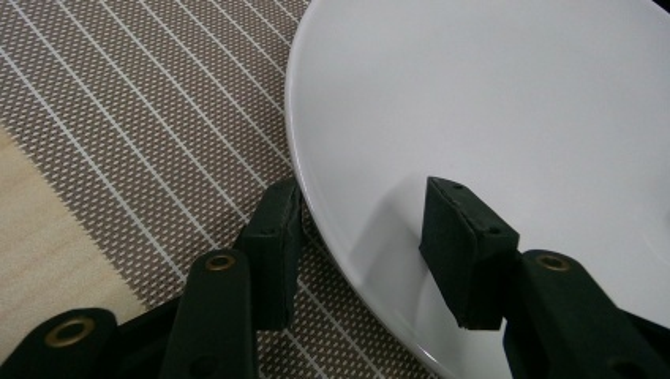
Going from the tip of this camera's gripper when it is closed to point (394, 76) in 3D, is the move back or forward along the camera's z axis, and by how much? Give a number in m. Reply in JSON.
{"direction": "forward", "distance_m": 0.022}

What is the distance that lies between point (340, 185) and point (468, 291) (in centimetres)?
4.4

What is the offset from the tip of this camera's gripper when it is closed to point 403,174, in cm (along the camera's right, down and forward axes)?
(1.3, -1.3, 0.1)

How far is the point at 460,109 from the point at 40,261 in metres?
0.154

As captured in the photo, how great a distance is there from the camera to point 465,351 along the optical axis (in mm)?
85

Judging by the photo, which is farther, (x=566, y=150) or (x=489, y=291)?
(x=566, y=150)

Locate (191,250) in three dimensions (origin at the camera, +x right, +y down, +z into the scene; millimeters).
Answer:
(-45, 19, 107)

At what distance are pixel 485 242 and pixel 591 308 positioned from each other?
2.0 cm

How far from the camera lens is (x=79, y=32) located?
128 millimetres

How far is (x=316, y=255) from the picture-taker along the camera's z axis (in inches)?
4.51

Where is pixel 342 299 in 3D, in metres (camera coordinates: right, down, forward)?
(0.002, 0.036, 0.113)

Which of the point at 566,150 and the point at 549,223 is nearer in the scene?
the point at 549,223

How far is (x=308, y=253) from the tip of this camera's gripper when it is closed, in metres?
0.023

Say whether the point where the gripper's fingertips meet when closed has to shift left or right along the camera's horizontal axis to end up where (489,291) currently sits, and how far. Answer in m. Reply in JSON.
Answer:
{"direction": "right", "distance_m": 0.023}

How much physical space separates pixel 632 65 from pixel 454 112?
117 mm

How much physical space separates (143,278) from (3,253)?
0.037 m

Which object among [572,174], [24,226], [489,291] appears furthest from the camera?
[572,174]

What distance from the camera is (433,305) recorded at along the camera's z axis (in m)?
0.090

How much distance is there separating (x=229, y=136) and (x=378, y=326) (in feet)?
0.278

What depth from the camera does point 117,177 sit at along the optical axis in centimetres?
11.0

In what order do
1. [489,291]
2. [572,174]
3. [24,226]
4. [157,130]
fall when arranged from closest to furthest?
[489,291], [24,226], [157,130], [572,174]

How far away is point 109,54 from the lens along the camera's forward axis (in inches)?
5.00

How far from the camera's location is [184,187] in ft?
0.376

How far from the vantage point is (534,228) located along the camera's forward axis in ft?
0.408

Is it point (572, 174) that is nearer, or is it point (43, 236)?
point (43, 236)

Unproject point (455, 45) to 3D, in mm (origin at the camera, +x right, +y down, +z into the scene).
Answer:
(57, -68, 161)

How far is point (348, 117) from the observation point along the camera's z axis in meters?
0.113
